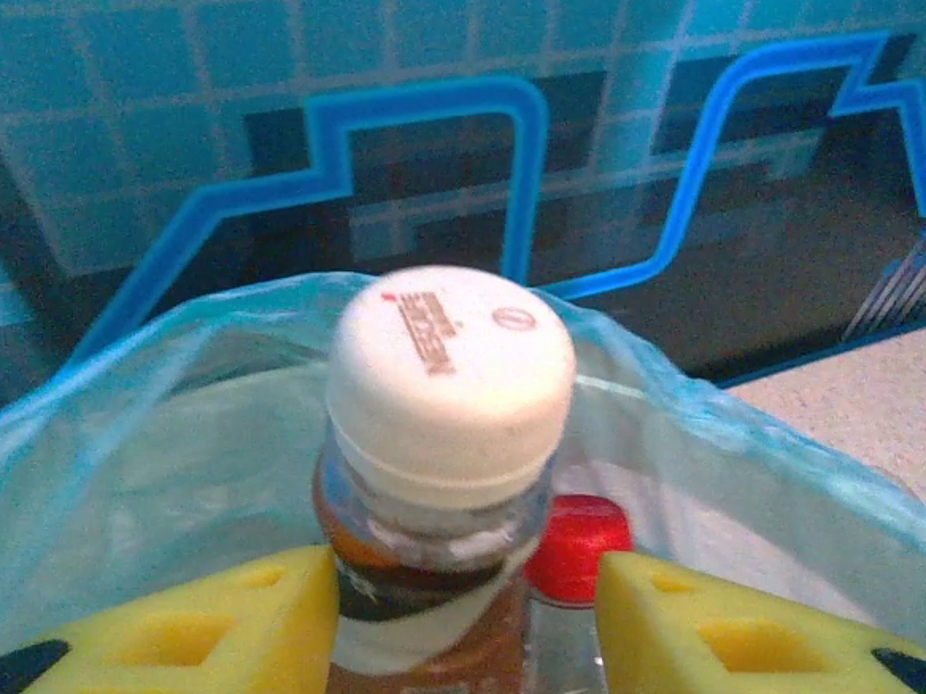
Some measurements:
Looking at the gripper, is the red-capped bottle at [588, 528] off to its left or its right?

right

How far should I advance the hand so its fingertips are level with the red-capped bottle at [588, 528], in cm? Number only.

5.5

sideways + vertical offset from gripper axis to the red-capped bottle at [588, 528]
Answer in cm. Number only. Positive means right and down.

(3.2, 3.9)

